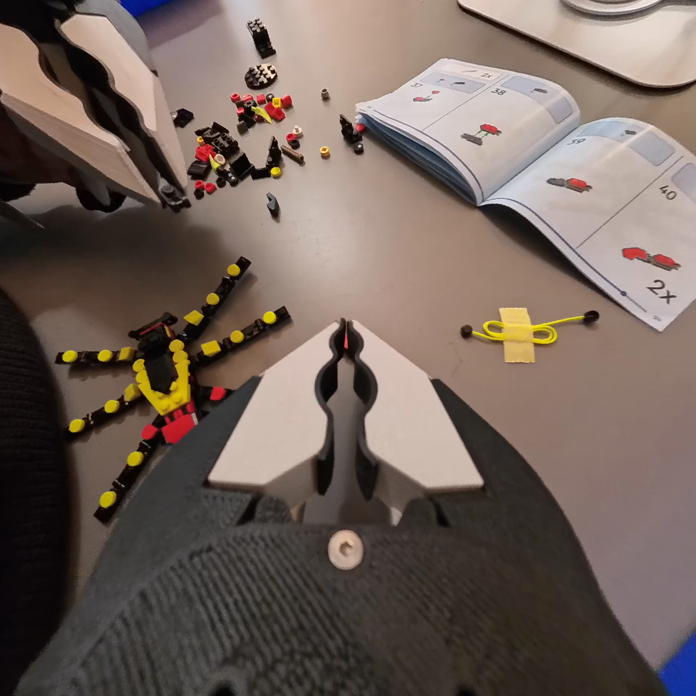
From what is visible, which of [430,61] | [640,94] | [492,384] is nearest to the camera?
[492,384]

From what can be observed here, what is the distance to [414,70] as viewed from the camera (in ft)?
0.855

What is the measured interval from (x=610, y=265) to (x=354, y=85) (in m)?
0.259

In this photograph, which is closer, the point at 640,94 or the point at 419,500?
the point at 419,500

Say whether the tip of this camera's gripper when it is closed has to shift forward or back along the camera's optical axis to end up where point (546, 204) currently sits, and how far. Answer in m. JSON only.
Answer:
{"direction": "forward", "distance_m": 0.027}

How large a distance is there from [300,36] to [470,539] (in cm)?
44.2

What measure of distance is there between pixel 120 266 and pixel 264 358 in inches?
5.90

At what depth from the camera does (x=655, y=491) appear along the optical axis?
0.138 metres

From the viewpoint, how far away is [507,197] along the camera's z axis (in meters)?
0.188

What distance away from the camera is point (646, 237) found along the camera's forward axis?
17.4 cm

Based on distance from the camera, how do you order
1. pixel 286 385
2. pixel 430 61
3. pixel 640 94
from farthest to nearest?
1. pixel 430 61
2. pixel 640 94
3. pixel 286 385

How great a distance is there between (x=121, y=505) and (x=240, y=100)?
1.141ft

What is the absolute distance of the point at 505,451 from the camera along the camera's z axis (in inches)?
2.83

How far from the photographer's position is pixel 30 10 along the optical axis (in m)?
0.136

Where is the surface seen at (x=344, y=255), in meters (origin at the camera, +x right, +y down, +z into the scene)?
(-0.003, -0.065, 0.206)

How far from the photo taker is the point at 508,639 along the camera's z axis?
41 mm

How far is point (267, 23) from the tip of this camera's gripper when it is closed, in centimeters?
38.8

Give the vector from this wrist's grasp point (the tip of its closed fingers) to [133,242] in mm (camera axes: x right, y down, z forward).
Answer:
(-174, -71, 85)

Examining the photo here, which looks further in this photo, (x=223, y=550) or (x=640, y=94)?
(x=640, y=94)

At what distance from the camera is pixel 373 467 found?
7.1 centimetres

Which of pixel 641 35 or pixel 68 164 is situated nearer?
pixel 68 164

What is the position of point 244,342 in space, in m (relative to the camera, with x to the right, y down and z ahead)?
(-0.067, -0.004, 0.190)

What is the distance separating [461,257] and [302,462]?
17.5 centimetres

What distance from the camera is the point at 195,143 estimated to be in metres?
0.268

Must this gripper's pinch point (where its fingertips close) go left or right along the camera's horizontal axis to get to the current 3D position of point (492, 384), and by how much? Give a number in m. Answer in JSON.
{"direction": "right", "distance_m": 0.081}

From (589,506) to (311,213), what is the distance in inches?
9.60

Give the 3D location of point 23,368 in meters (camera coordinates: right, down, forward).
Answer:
(-0.204, 0.013, 0.184)
